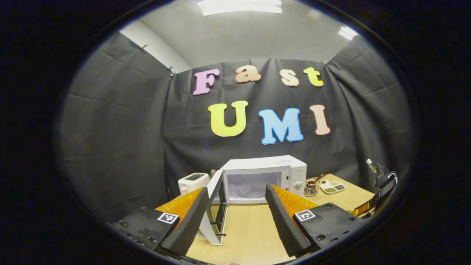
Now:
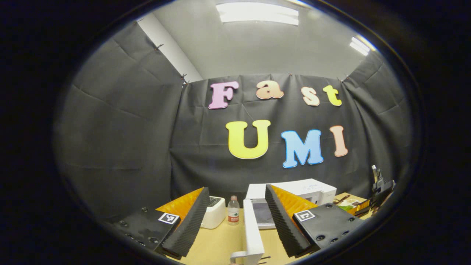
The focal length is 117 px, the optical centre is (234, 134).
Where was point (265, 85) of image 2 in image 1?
[244, 70]
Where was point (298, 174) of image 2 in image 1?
[278, 150]
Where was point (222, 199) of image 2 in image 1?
[205, 174]
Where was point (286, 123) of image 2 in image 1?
[264, 103]
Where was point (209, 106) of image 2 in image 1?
[194, 93]
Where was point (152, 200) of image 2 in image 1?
[148, 181]
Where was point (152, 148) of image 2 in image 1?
[146, 135]
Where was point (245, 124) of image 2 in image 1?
[225, 106]
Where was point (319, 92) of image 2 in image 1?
[299, 73]
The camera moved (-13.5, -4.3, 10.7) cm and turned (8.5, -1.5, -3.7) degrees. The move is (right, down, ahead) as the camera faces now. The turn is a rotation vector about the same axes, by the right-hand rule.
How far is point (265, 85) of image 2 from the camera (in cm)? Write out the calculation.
In image 1: (244, 70)
Lens distortion: too large to triangulate
Estimated depth ≈ 108.9 cm
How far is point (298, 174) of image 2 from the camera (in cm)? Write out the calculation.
In image 1: (278, 150)
Lens distortion: too large to triangulate
Estimated depth ≈ 78.4 cm
